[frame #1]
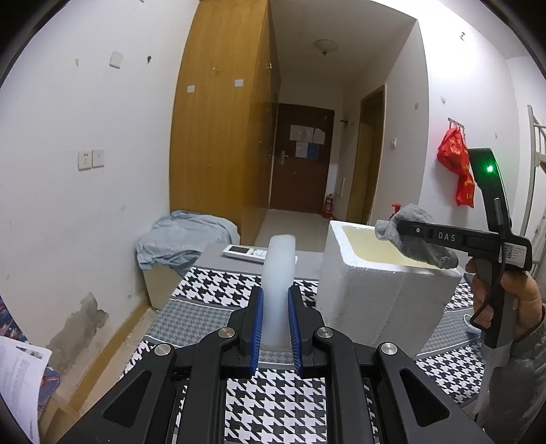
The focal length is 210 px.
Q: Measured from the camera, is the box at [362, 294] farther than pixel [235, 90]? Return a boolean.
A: false
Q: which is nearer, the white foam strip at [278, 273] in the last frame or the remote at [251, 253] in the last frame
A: white foam strip
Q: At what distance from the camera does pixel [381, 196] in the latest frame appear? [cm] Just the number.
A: 188.0
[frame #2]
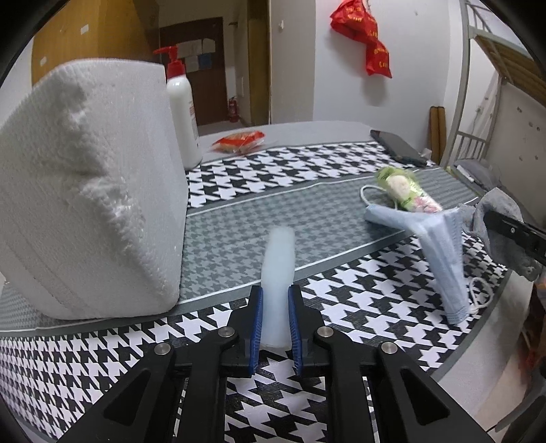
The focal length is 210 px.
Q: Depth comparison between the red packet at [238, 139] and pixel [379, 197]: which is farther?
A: red packet at [238, 139]
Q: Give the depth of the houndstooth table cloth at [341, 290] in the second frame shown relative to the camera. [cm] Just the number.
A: 14.9
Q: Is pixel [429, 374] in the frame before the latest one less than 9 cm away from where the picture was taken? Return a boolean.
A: false
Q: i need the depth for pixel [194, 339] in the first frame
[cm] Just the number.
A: 28.0
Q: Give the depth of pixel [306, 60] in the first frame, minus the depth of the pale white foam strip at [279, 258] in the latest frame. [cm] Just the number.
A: 212.4
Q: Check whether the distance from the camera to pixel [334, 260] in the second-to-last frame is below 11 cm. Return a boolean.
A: false
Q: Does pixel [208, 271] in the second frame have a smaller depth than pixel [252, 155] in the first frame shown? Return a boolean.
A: true
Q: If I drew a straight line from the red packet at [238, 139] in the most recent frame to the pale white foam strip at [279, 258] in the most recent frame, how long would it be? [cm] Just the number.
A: 25.3
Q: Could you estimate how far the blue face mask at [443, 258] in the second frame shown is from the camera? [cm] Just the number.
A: 11.0
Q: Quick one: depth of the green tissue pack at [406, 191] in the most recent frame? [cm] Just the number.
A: 19.7
